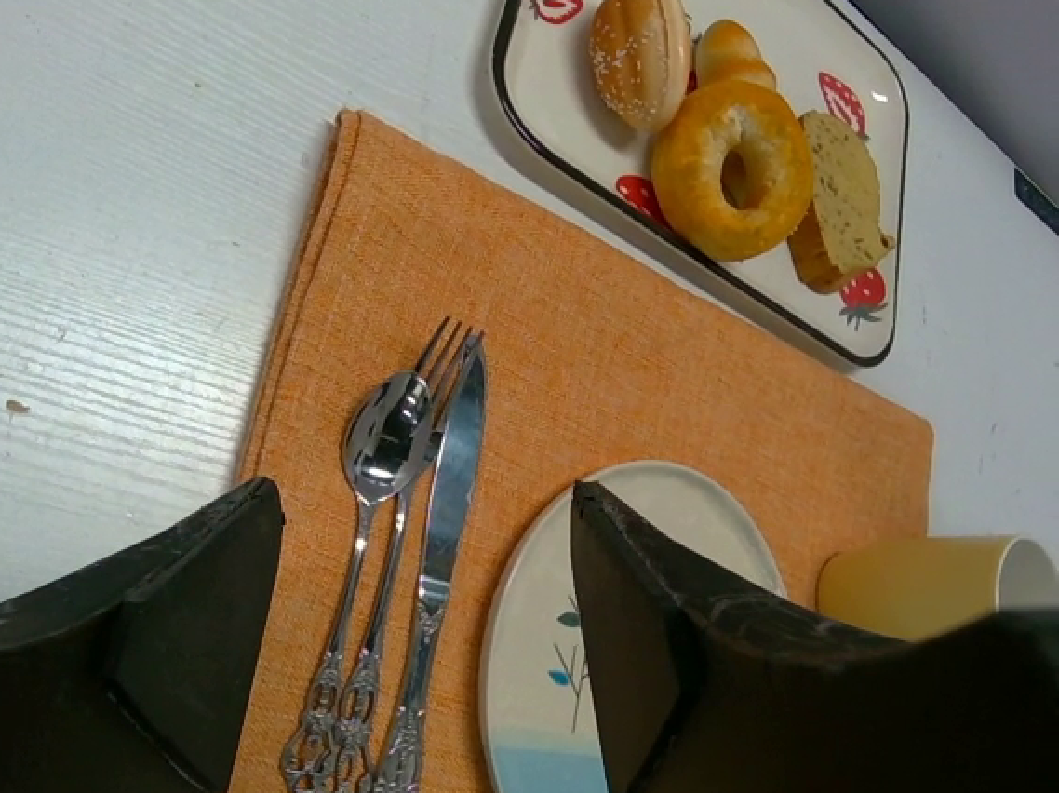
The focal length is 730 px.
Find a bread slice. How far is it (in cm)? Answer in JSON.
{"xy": [838, 241], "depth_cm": 47.5}
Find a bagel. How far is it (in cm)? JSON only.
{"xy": [730, 118], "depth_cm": 39.5}
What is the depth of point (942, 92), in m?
0.67
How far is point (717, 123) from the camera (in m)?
0.40
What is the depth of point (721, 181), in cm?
41.2
